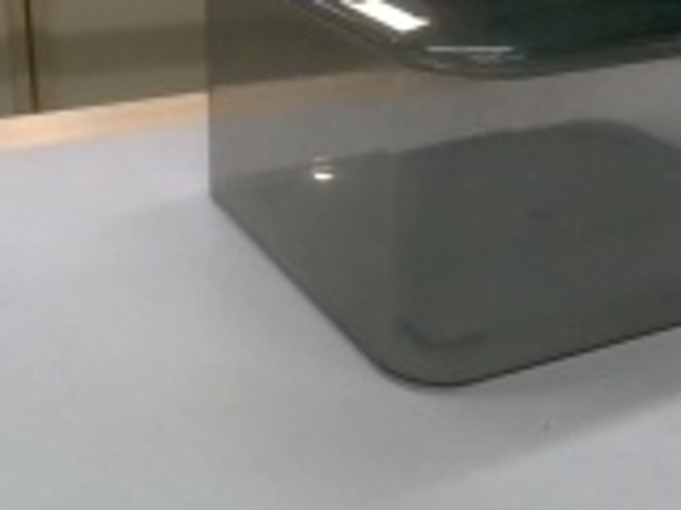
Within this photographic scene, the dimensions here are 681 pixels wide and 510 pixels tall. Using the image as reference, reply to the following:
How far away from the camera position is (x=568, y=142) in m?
0.25

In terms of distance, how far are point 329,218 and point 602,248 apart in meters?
0.08

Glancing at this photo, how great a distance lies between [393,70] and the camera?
0.24 metres

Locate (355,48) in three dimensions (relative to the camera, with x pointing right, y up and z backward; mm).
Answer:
(3, 56, -252)

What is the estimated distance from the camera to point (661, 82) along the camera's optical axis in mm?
258

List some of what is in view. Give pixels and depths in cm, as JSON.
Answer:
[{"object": "box", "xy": [572, 133], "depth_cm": 25.1}]

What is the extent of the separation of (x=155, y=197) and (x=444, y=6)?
0.17 metres

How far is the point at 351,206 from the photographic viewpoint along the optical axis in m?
0.28

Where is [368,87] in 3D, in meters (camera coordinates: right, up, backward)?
(0.007, 0.045, -0.250)

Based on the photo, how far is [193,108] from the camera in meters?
0.54

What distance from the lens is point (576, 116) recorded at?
0.815ft

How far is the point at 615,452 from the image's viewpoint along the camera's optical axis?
0.847 feet

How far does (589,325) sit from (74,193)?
0.676 ft

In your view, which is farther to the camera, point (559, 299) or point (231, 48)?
point (231, 48)

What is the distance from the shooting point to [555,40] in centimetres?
23.5

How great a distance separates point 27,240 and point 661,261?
217 millimetres

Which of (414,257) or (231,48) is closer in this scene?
(414,257)

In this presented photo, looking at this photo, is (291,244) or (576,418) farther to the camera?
(291,244)
